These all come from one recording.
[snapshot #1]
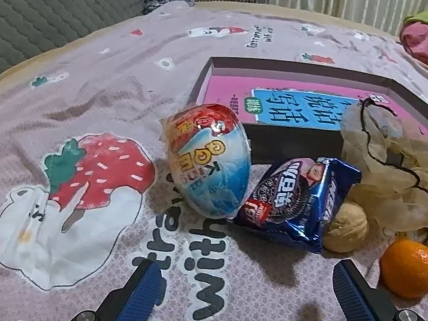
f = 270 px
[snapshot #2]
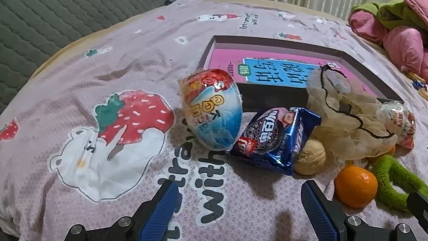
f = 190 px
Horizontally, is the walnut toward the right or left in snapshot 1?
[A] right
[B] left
[A]

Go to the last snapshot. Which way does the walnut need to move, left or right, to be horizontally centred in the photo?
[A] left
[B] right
[A]

